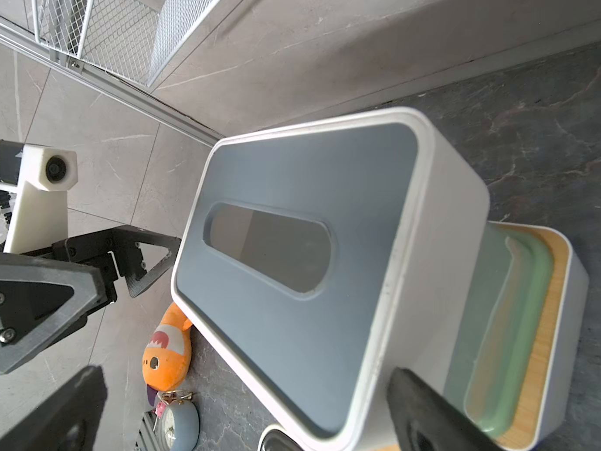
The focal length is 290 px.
camera to the point at (47, 433) distance pls
=> 61 mm
What's the camera's distance to the point at (24, 410)?
=> 556 mm
Report the depth value at the point at (553, 388).
=> 213 mm
closer one? the point at (476, 136) / the point at (147, 158)
=> the point at (476, 136)
